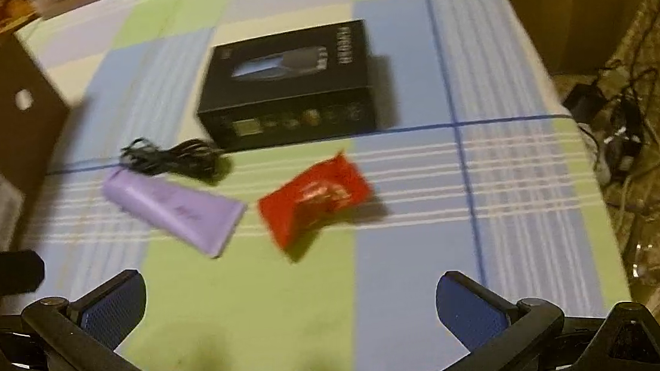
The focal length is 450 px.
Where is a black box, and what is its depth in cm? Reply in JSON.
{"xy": [293, 86], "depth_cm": 30.4}
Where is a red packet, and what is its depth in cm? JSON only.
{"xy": [314, 200], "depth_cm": 26.5}
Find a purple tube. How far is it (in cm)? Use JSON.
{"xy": [176, 212], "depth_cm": 30.2}
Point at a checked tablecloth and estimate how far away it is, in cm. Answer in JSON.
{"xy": [502, 89], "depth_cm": 31.3}
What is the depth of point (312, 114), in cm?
30.9
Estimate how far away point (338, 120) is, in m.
0.31
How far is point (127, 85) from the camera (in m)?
0.44
